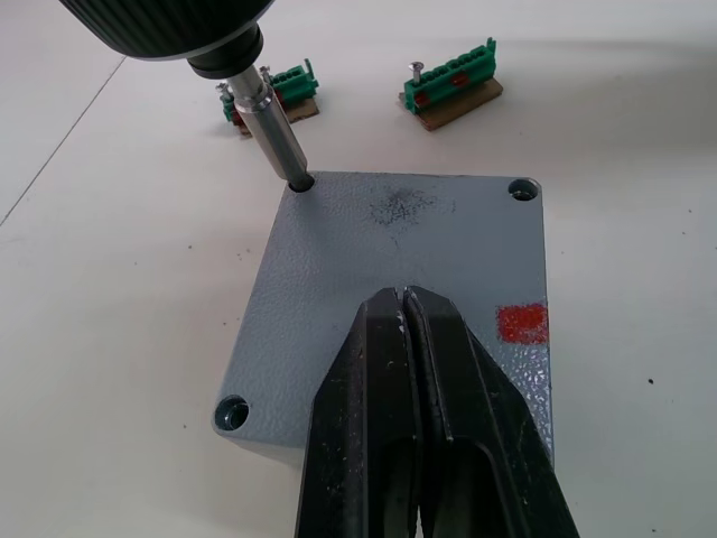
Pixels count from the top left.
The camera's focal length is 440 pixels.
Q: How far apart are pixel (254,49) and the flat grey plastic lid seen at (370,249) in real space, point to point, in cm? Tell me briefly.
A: ~5.2 cm
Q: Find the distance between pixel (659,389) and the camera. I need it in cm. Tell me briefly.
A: Depth: 13.8 cm.
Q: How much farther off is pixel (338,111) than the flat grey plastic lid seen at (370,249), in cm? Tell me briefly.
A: Depth difference is 10.8 cm.
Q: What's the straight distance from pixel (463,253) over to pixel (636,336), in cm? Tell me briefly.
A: Roughly 8.2 cm.
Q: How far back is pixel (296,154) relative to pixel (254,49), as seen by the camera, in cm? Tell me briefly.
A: Close to 3.3 cm.
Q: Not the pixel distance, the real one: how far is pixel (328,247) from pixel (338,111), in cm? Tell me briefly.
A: About 12.9 cm.
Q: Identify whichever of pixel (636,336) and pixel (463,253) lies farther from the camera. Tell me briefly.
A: Pixel (636,336).
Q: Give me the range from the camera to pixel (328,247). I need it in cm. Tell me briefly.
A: Approximately 11.4 cm.
